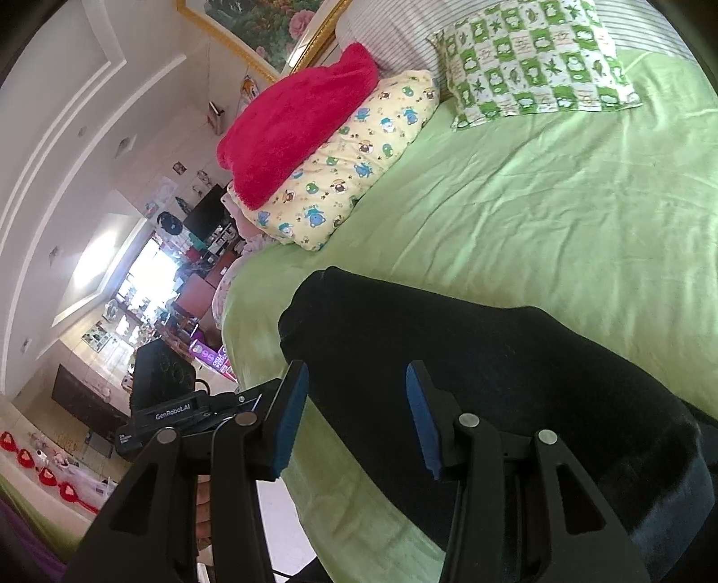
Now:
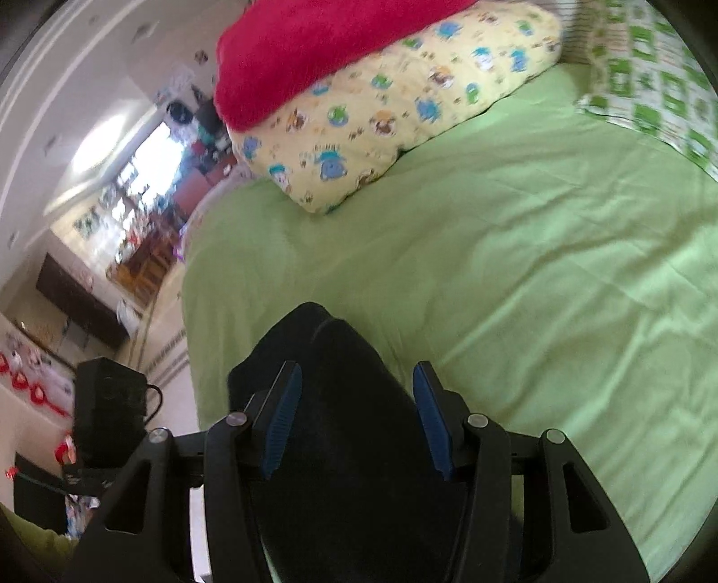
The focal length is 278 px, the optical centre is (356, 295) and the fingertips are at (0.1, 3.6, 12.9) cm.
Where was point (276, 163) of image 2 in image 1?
[282, 223]
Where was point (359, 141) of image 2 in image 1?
[328, 199]
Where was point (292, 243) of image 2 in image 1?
[302, 268]
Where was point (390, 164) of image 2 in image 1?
[350, 210]
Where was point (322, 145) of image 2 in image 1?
[307, 206]
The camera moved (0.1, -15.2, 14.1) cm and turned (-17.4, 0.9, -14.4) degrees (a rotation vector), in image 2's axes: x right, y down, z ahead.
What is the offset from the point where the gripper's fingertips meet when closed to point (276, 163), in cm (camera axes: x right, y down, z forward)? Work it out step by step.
In image 1: (282, 223)
Lens distortion: too large to triangulate
Depth by eye ~ 27.0 cm
Right of the camera ~ -8.8 cm
Down from the camera ~ -14.5 cm
From the fingertips = (right, down, depth) - fingertips = (-8.8, -14.5, 27.0) - (0.1, 3.6, 12.9) = (-8.9, -18.1, 14.1) cm
Between the fingers? no
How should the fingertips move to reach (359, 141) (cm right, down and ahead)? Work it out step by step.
In image 1: (328, 199)
Lens distortion: too large to triangulate
Depth by eye ~ 26.4 cm
Right of the camera ~ 0.3 cm
Down from the camera ~ -16.6 cm
From the fingertips = (right, down, depth) - fingertips = (0.3, -16.6, 26.4) - (0.1, 3.6, 12.9) = (0.2, -20.2, 13.5) cm
Between the fingers? no
